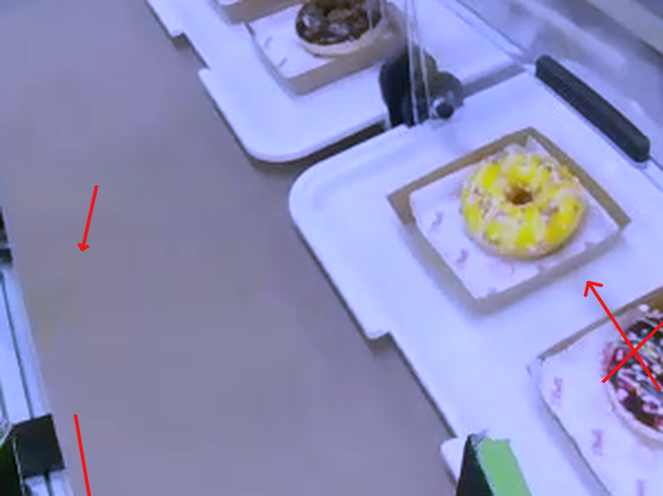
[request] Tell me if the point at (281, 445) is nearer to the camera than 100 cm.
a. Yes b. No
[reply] a. Yes
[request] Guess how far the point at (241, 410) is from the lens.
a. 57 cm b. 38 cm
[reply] a. 57 cm
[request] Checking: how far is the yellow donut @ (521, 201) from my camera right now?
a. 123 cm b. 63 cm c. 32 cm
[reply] b. 63 cm
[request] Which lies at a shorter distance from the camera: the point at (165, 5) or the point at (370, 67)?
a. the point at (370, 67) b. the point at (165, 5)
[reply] a. the point at (370, 67)
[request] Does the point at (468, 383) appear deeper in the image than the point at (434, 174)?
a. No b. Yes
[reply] a. No
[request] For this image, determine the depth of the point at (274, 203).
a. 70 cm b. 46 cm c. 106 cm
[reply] a. 70 cm
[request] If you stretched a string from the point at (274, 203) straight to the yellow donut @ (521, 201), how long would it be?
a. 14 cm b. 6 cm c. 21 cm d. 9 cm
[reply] c. 21 cm
